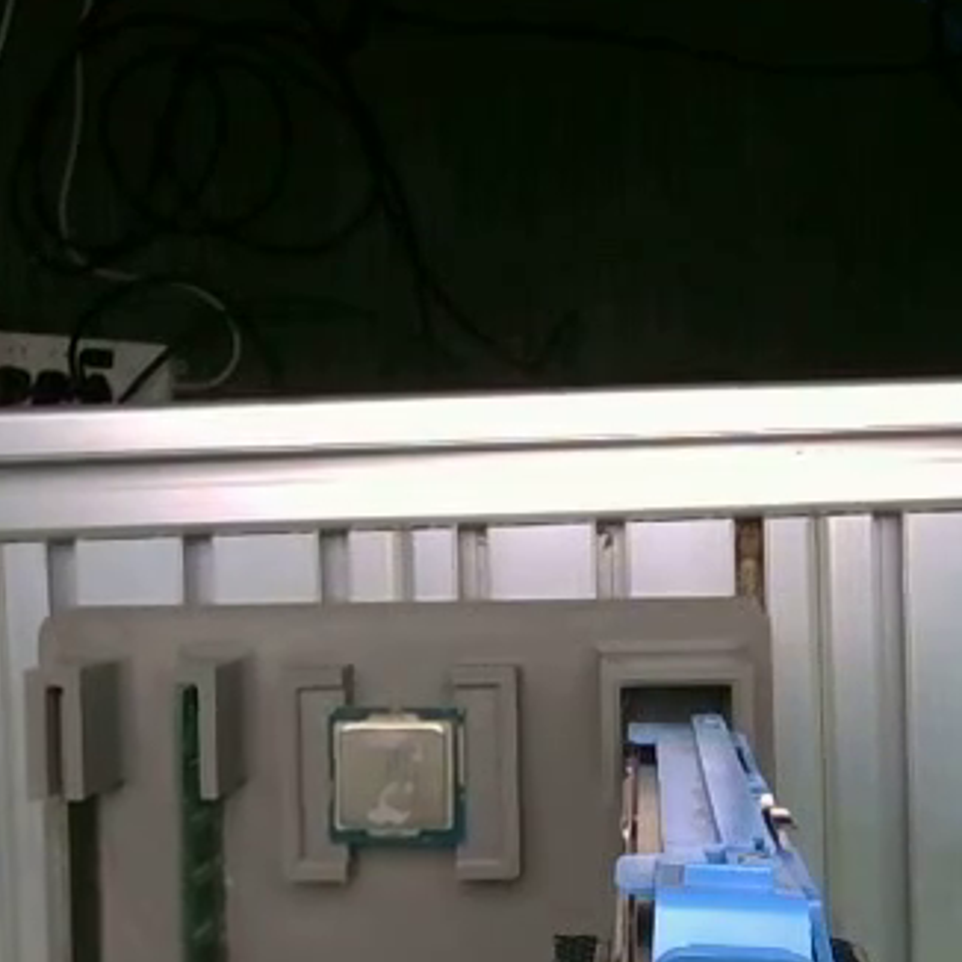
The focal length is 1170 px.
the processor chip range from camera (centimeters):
31.7
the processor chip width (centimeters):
3.5
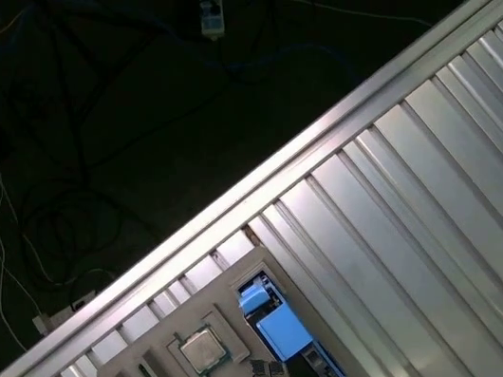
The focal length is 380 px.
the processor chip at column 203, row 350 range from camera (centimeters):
34.9
